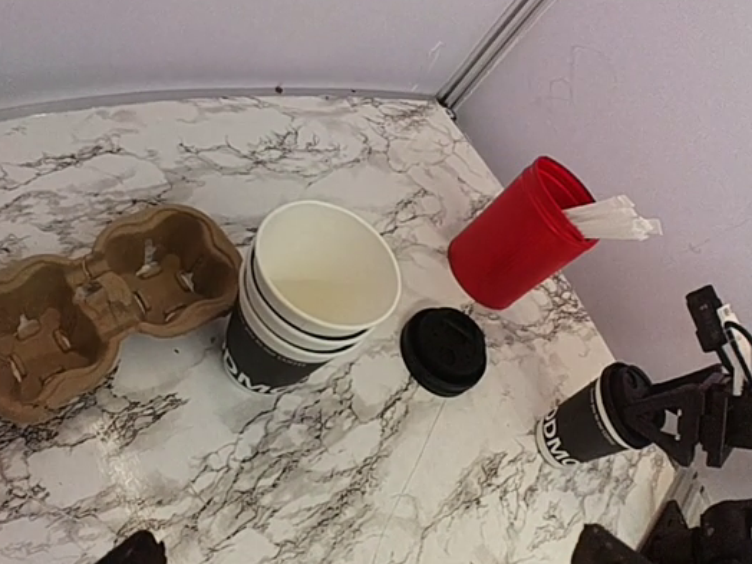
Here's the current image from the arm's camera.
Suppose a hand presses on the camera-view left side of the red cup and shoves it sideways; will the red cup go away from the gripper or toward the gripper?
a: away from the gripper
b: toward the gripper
a: away from the gripper
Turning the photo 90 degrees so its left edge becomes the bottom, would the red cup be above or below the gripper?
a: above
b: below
a: above
